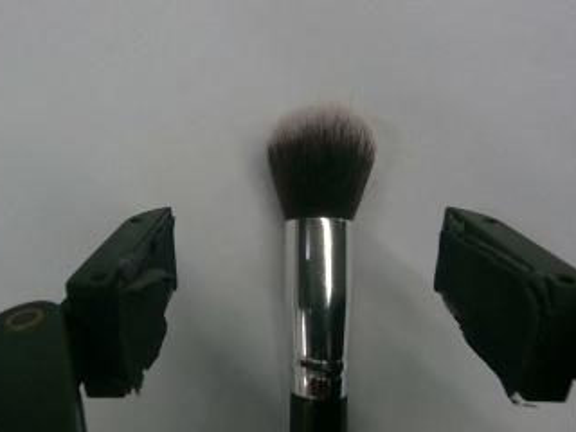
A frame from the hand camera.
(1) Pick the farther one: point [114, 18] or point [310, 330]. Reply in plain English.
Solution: Point [114, 18] is the more distant one.
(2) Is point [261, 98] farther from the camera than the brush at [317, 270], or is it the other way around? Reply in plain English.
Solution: Point [261, 98].
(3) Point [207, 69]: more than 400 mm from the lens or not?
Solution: No.
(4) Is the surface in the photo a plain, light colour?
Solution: Yes, the surface is a plain light grey.
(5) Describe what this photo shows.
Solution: A makeup brush with dark, pale-tipped bristles and a shiny silver collar lies on a plain light grey surface. The two dark jaws of a gripper are open on either side of it, and their inner pads look worn and ragged.
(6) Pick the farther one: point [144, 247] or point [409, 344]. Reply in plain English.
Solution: Point [409, 344].
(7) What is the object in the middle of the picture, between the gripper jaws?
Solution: A makeup brush.
